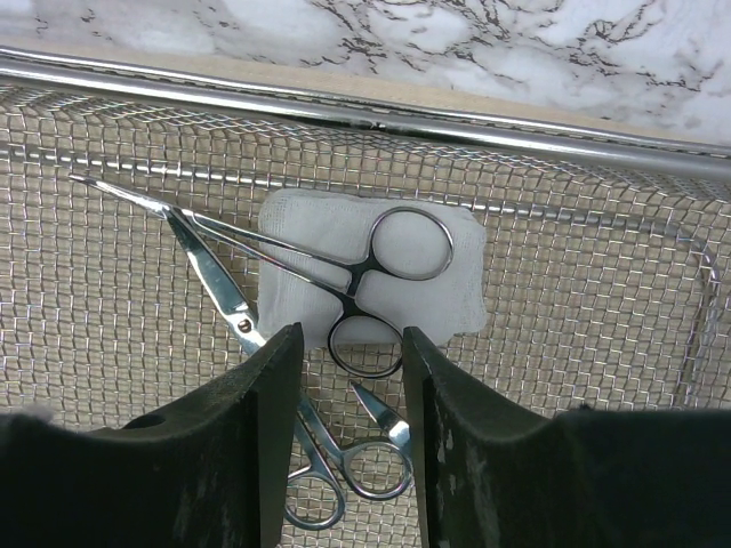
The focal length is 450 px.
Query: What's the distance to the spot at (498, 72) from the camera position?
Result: 5.9 in
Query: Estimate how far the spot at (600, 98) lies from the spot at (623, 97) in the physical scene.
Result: 0.3 in
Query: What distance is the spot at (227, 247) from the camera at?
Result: 6.2 in
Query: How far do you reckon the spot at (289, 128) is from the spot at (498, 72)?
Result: 2.9 in
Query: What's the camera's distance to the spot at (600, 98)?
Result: 6.0 in
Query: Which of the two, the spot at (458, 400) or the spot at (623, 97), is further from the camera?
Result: the spot at (623, 97)
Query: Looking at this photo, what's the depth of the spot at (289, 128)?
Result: 5.8 in
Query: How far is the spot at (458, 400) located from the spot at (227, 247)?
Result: 4.1 in
